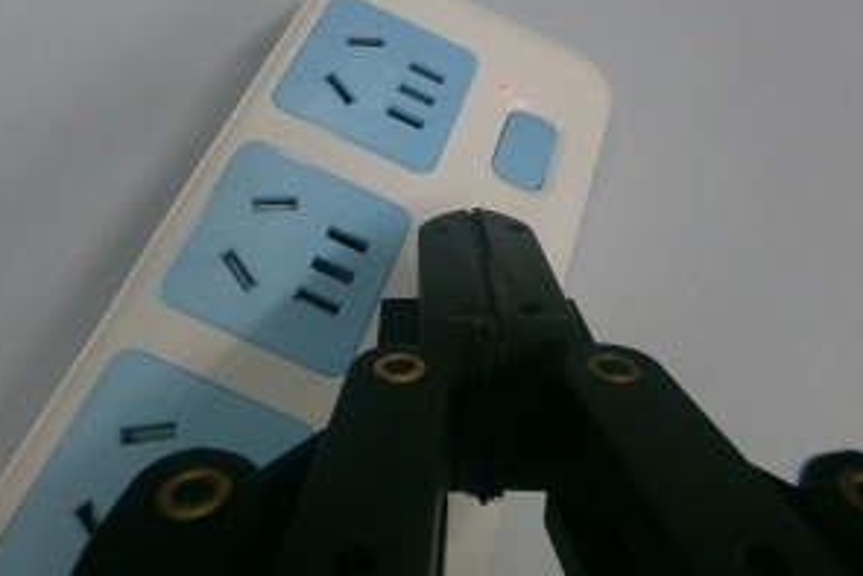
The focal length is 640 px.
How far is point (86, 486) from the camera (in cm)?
8.9
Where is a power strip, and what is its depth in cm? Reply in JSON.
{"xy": [419, 115], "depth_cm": 12.8}
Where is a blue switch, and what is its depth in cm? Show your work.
Position in the image: (530, 135)
Endpoints: (502, 141), (551, 160)
Apparent span = sqrt((551 - 502)^2 + (160 - 141)^2) = 53 px
True span ≈ 1.1 cm
Depth = focal length * true span / apparent span = 640 * 1.1 / 53 = 13.3 cm
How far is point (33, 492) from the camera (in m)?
0.087
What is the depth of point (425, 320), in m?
0.079
